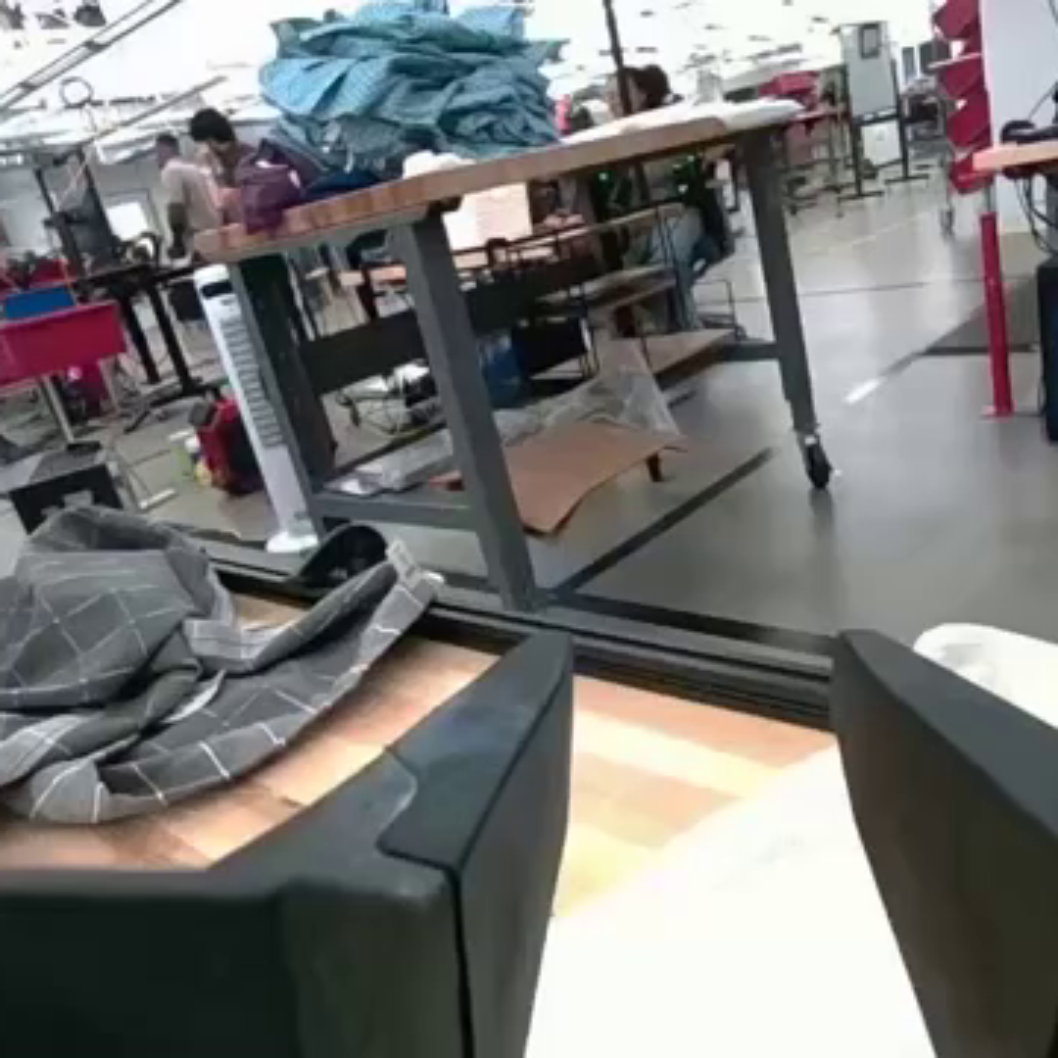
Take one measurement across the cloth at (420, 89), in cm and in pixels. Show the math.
Actual size ≈ 52.4 cm
Opposite edges: (263, 89), (545, 89)
Apparent size = 545 - 263 = 282 px
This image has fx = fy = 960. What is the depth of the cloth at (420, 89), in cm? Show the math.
Depth = focal length * actual size / apparent size = 960 * 52.4 / 282 = 178.4 cm
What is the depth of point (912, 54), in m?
5.111
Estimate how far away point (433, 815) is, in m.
0.065
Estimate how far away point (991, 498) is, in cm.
237.9
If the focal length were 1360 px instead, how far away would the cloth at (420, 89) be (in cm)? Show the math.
Depth = focal length * actual size / apparent size = 1360 * 52.4 / 282 = 252.7 cm
